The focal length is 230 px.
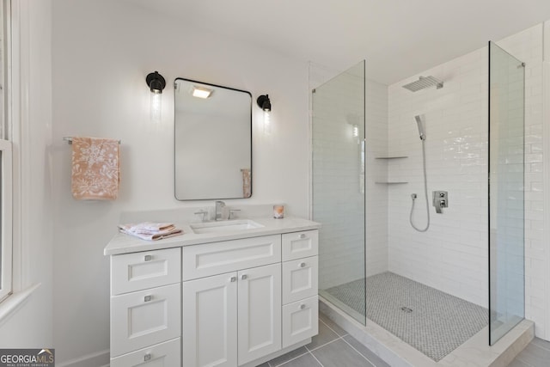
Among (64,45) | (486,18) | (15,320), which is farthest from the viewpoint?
(486,18)

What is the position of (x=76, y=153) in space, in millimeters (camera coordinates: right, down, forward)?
(-1235, -188, 1413)

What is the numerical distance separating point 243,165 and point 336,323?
1644mm

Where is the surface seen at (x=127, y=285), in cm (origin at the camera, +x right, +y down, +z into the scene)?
(-75, 52, 115)

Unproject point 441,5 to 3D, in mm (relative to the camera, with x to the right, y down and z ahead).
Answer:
(1205, -1289, 1642)

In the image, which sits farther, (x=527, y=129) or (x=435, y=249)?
(x=435, y=249)

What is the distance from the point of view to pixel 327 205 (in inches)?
92.4

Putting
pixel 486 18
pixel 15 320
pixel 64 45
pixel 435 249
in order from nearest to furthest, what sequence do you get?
pixel 15 320, pixel 64 45, pixel 486 18, pixel 435 249

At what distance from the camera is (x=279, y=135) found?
2.23 metres

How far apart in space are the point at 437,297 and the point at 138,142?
10.4 feet

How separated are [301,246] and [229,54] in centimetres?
173

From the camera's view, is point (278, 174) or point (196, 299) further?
point (278, 174)

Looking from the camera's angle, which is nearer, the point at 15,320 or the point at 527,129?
the point at 15,320

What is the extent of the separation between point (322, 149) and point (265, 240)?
1.25 m

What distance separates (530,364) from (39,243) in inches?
126

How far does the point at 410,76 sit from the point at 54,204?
3.64 meters

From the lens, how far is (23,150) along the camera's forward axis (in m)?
1.12

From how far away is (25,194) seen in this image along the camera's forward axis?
1.13m

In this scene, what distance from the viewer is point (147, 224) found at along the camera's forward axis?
1.39 meters

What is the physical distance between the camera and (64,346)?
1.44 m

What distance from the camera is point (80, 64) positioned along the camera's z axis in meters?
1.50

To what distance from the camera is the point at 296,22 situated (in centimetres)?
182

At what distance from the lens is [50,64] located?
1.40 metres
